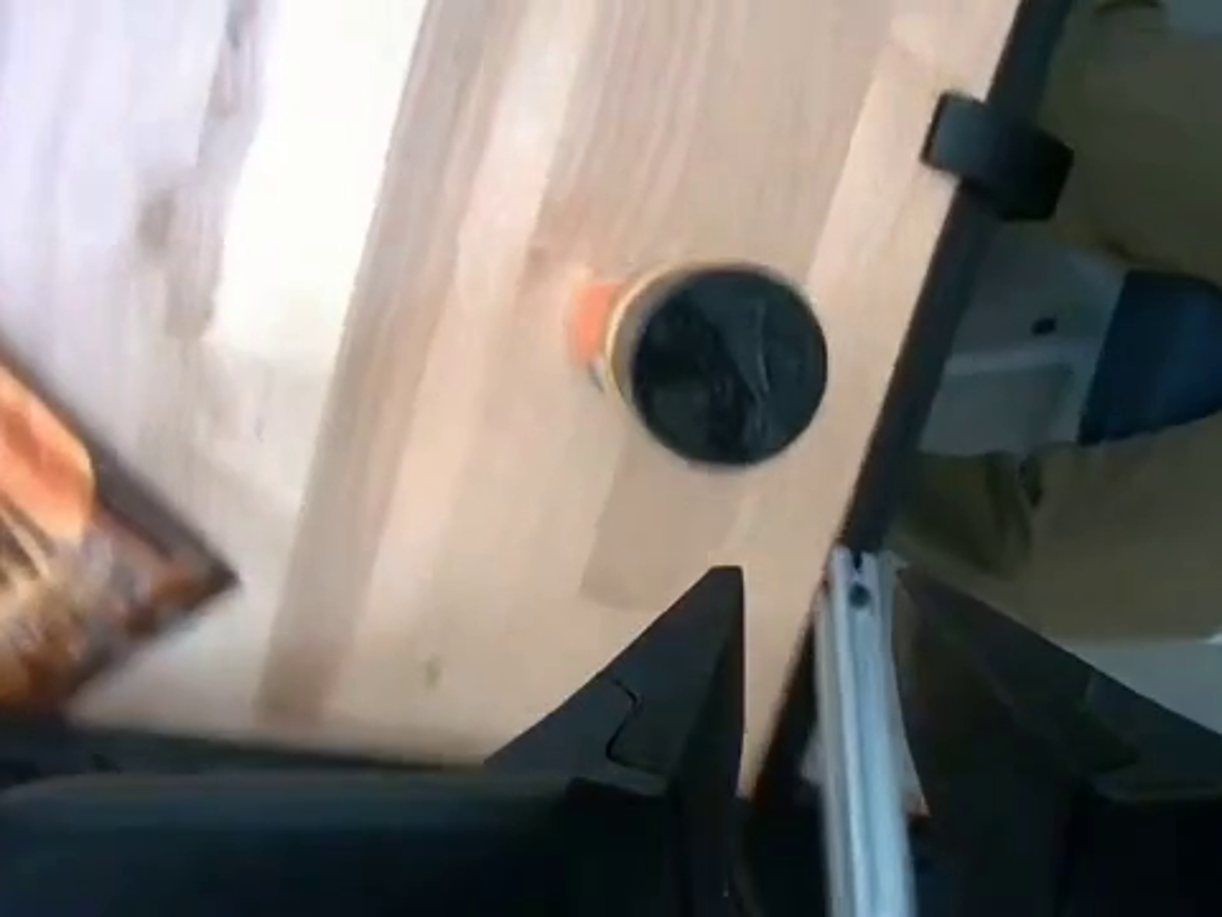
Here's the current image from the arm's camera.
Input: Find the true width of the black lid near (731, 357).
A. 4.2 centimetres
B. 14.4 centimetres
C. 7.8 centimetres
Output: A
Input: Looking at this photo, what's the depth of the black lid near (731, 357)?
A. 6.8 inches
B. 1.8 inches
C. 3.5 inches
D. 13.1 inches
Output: A
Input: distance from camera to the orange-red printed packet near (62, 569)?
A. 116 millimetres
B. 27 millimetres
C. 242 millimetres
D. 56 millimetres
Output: C
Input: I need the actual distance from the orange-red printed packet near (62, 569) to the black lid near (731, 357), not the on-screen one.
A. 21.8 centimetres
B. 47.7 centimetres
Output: A
